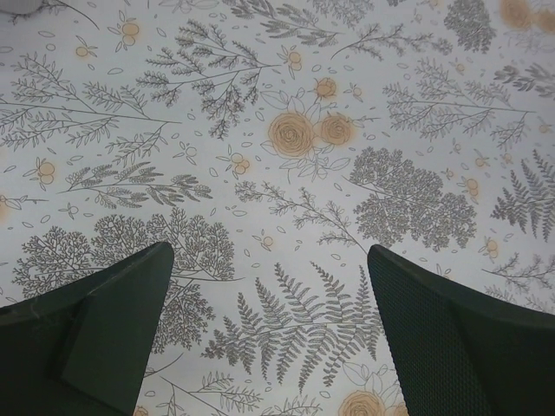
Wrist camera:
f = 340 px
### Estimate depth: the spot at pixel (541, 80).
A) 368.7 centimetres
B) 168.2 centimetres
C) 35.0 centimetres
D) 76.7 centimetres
C) 35.0 centimetres

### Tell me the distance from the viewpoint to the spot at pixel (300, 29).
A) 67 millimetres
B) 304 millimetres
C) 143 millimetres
B) 304 millimetres

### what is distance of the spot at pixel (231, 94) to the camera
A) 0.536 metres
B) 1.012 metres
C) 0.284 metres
C) 0.284 metres

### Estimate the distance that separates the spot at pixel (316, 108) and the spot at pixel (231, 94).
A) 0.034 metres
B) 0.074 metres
B) 0.074 metres

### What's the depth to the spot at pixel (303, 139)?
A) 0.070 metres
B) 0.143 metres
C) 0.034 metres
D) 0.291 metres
D) 0.291 metres

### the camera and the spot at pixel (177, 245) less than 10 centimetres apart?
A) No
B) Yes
A) No

